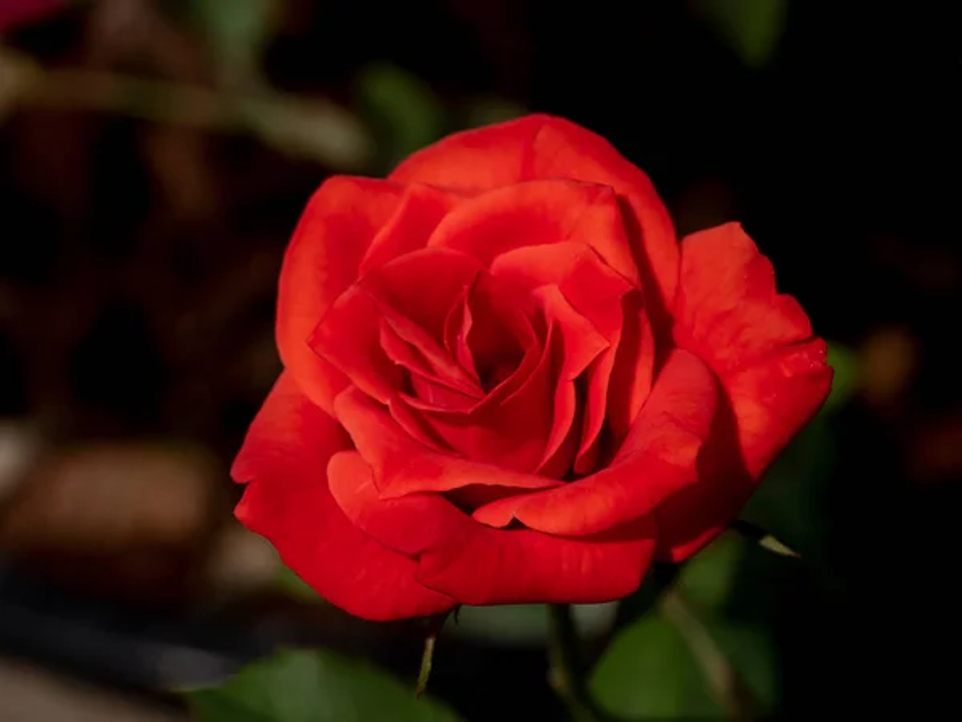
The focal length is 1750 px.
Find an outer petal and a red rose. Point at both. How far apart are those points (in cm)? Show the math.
Outer petal: at (747, 377), depth ≈ 24.6 cm
Red rose: at (517, 381), depth ≈ 24.6 cm
Offset across the image ≈ 3.3 cm
Depth offset = 24.6 − 24.6 = 0.0 cm
Total distance = √(offset across the image² + depth offset²) = √(3.3² + 0.0²) = 3.3 cm
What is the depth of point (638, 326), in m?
0.25
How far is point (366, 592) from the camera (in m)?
0.24
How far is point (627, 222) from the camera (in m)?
0.25
